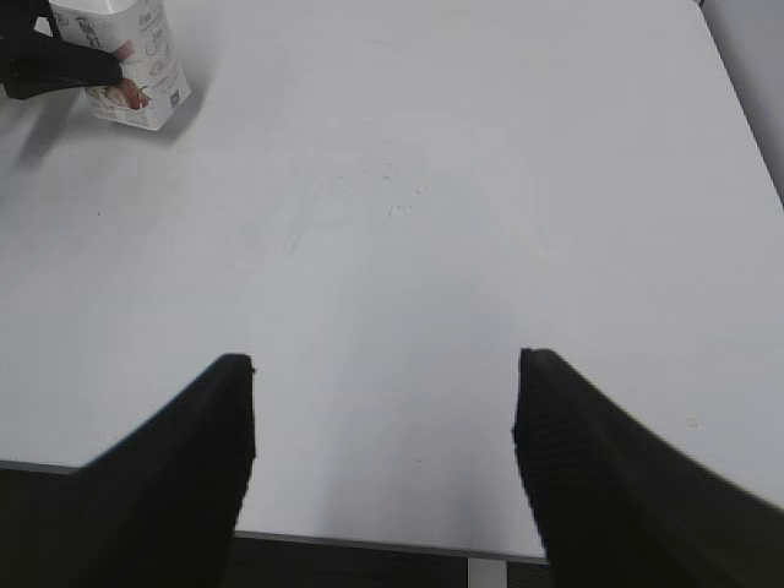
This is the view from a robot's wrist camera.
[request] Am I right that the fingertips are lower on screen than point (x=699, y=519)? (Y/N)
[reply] N.
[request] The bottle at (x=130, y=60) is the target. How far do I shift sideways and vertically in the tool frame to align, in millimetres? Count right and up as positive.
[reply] [-167, 34]
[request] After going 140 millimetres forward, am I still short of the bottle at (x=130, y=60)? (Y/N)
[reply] Y.
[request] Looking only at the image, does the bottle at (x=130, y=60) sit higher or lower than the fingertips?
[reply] Higher.
